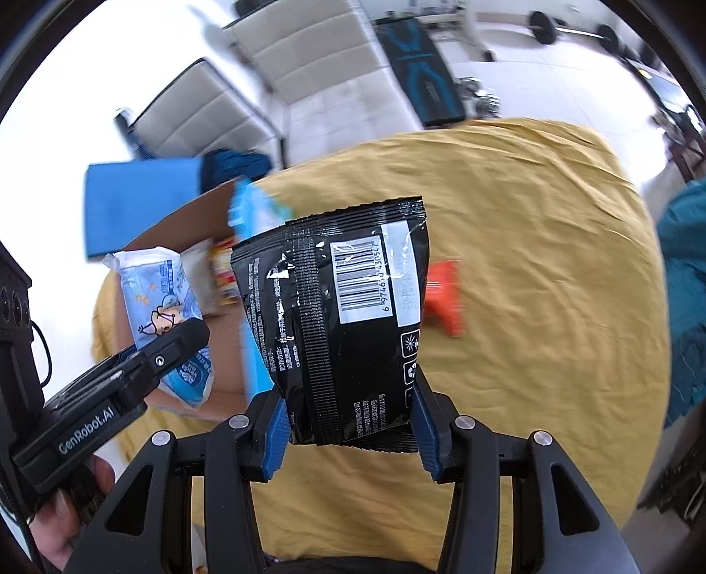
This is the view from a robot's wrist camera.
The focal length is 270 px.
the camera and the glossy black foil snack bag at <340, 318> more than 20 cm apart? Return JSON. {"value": false}
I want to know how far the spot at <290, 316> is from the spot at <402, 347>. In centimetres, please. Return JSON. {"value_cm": 4.4}
